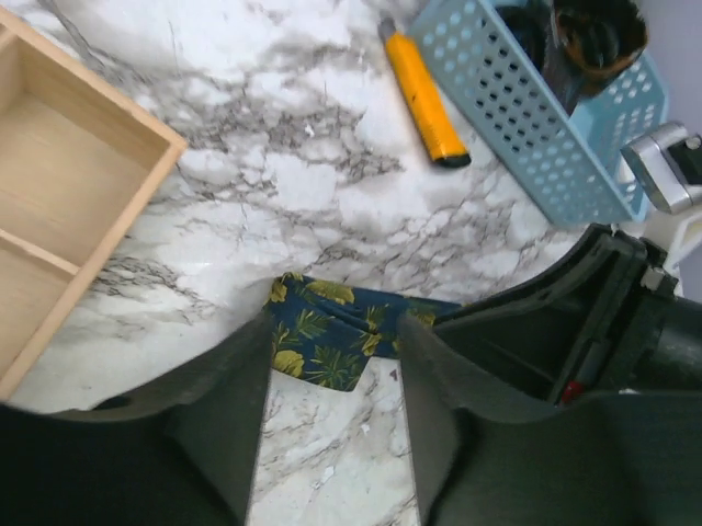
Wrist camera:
Q1. If you measured from the camera, would the point at (399, 156) or the point at (546, 286) be closer?
A1. The point at (546, 286) is closer.

Q2. If you measured from the camera, would the point at (309, 380) or the point at (558, 49) be closer?
A2. The point at (309, 380) is closer.

Q3. If you measured from the camera, would the point at (542, 25) or the point at (218, 218) be closer?
A3. The point at (218, 218) is closer.

Q4. distance from camera to the point at (450, 372)?
A4. 9.2 cm.

Q5. Now find how far the point at (542, 25) is from the point at (558, 49).
A5. They're about 2.8 cm apart.

